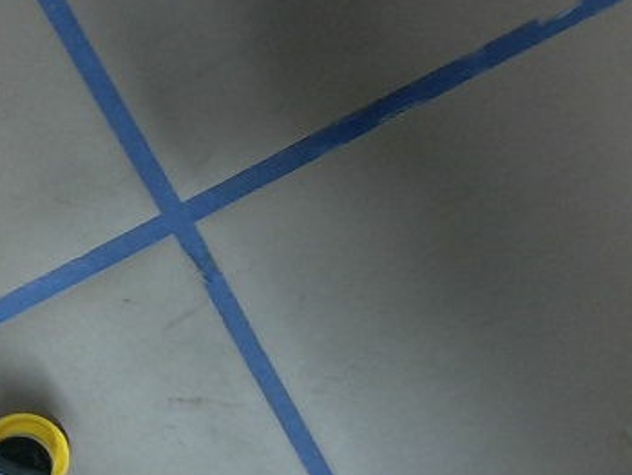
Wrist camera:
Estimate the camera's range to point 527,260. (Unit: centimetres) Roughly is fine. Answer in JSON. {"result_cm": 39}
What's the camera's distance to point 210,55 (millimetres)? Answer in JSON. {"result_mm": 359}
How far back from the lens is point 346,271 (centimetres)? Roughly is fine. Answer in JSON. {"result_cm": 39}
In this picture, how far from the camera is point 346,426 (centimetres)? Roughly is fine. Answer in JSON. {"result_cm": 40}
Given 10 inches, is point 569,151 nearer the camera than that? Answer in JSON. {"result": false}
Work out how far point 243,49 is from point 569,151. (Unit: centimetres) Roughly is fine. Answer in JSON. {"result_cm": 15}
